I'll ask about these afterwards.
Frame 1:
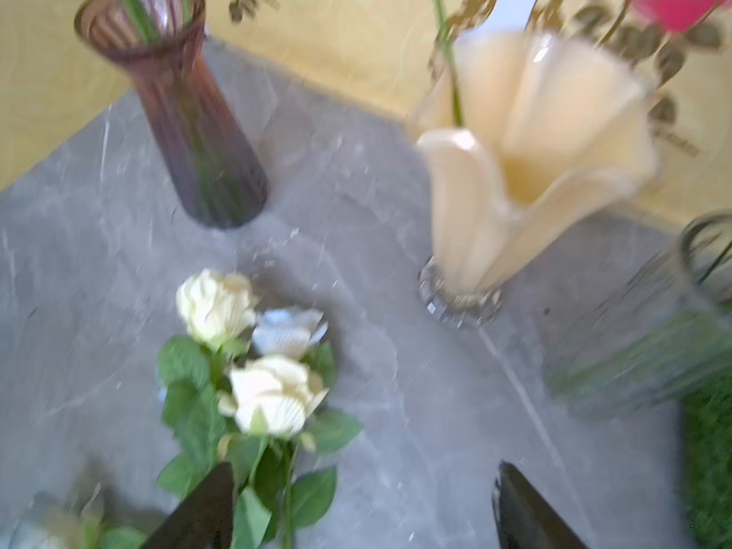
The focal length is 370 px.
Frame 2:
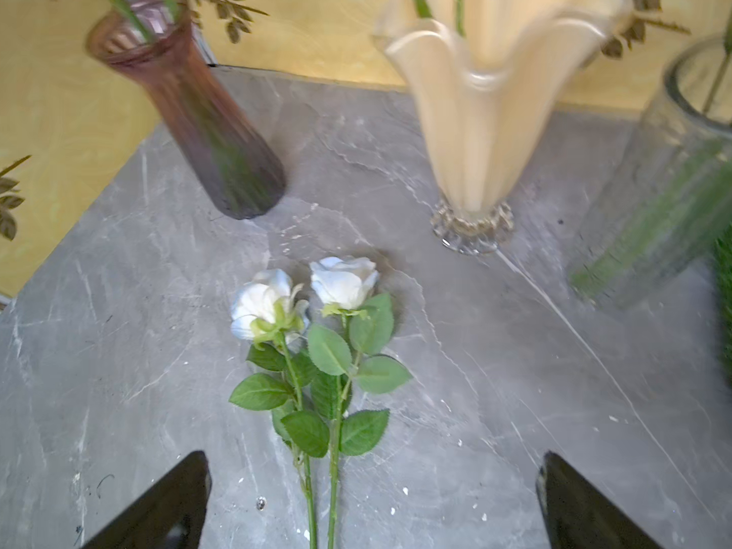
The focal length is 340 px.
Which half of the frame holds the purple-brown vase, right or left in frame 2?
left
